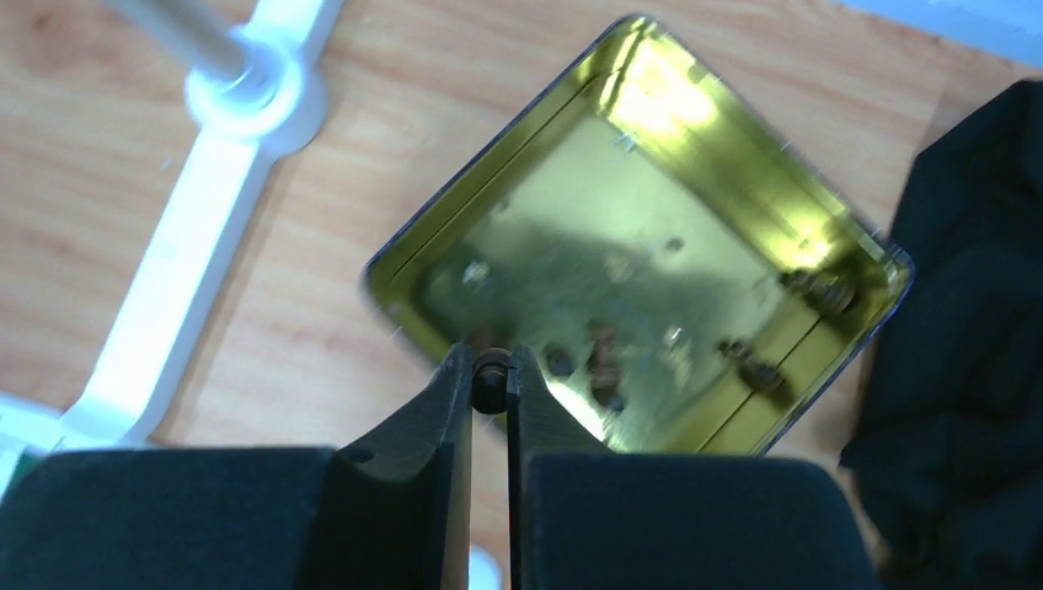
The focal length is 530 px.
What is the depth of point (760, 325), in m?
0.268
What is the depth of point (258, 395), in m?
0.262
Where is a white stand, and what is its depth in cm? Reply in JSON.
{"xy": [258, 113], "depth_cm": 24.4}
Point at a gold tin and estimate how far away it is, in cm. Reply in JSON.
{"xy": [627, 220], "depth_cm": 27.1}
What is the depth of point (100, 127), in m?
0.271
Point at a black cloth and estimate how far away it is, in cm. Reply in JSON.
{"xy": [943, 454], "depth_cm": 22.8}
